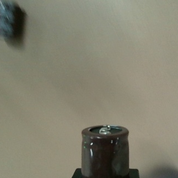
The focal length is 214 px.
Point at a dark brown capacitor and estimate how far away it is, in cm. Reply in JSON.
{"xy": [104, 174], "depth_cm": 12.4}
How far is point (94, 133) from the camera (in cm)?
12.6
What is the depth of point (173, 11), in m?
0.26
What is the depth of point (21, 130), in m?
0.32
